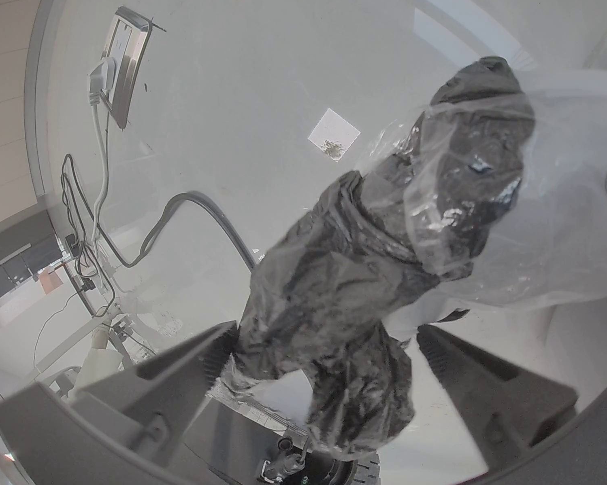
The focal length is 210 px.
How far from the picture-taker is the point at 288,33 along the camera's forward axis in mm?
76

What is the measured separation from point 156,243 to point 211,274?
0.098 m

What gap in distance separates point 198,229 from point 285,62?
143mm

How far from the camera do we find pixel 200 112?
0.385 feet

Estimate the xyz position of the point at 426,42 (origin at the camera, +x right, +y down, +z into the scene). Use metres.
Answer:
(0.052, -0.086, 0.056)

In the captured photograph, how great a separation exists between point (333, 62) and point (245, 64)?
0.172ft

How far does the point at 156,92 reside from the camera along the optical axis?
12.5 centimetres

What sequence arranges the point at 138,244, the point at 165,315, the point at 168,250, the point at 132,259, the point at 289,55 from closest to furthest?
1. the point at 289,55
2. the point at 168,250
3. the point at 138,244
4. the point at 132,259
5. the point at 165,315

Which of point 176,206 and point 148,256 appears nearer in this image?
point 176,206

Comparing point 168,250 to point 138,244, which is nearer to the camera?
point 168,250

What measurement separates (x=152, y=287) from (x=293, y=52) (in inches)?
14.82

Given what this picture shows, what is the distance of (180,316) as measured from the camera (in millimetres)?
304

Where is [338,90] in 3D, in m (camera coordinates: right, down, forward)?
(0.015, -0.071, 0.082)

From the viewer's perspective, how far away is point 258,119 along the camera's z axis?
0.105 meters

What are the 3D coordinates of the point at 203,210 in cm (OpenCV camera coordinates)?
(-7.9, -2.4, 15.7)

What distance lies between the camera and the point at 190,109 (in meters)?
0.120

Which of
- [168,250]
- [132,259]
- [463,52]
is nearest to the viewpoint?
[463,52]

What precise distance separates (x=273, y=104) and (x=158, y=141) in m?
0.119

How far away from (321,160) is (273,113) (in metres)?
0.037

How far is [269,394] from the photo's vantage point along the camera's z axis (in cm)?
31.9

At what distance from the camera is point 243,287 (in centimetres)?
18.1

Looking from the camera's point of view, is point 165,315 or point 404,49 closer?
point 404,49

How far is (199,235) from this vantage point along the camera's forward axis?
0.175 metres
